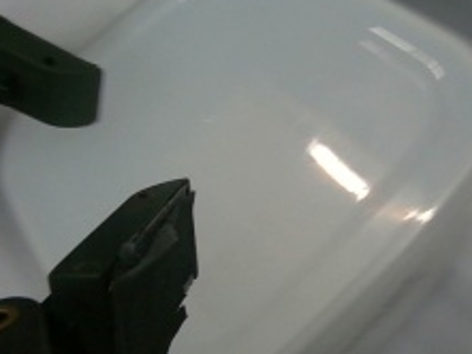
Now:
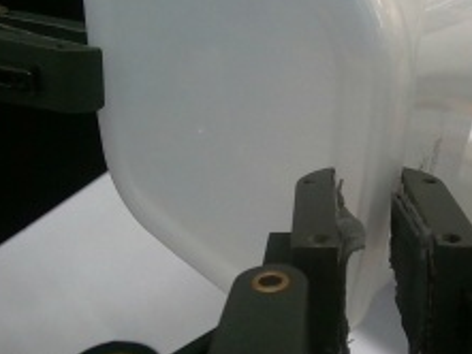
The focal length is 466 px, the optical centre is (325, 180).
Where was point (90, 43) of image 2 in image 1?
moved
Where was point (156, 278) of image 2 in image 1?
out of view
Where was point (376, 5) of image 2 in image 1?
moved
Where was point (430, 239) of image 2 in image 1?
on the gripper
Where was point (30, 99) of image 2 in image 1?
moved
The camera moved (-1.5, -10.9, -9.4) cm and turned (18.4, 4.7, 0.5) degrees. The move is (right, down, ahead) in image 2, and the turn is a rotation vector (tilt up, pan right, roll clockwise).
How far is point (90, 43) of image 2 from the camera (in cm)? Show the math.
Same point in image 1: it moved, so can't triangulate
Depth: about 17.0 cm
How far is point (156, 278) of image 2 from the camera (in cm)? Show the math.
Same point in image 1: out of view, so can't triangulate
Depth: about 39.2 cm
